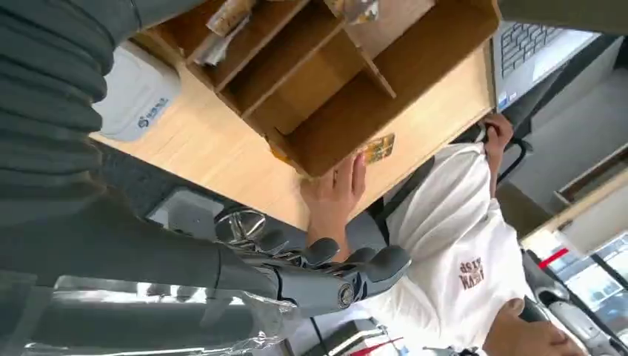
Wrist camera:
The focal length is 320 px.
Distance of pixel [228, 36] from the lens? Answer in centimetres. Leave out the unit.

23.3

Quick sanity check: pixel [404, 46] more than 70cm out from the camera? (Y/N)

N.

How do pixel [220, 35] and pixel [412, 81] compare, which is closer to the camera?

pixel [220, 35]

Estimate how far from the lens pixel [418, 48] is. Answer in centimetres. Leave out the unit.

28.1

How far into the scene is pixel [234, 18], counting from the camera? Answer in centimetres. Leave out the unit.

21.2

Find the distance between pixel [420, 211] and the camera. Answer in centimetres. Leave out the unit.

86.4

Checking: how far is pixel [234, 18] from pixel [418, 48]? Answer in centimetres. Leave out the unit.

16.1

